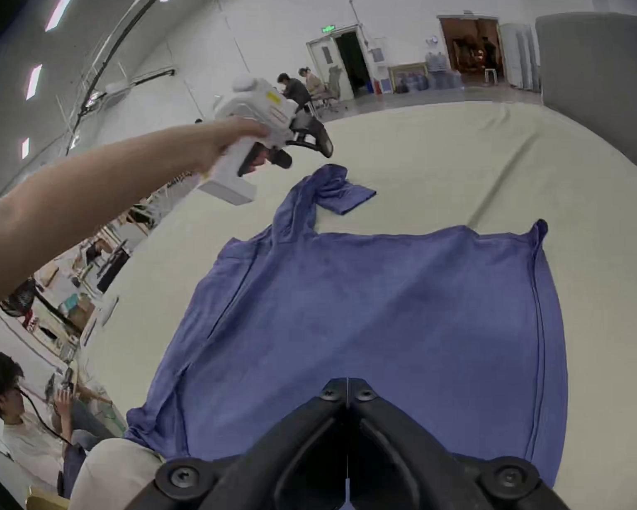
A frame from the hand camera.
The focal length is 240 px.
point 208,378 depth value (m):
0.274
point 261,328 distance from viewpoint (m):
0.309
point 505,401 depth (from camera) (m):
0.132
